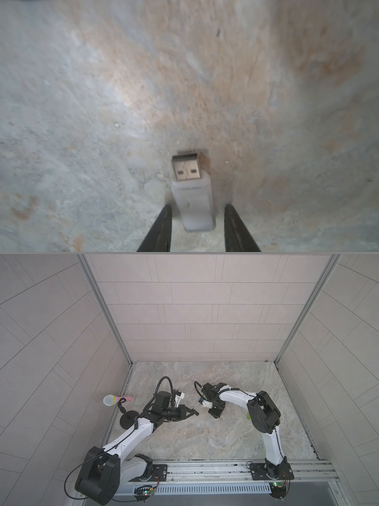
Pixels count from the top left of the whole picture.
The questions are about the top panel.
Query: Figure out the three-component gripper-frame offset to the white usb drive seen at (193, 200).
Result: Left: 0.3 cm; up: 1.3 cm; back: 0.2 cm
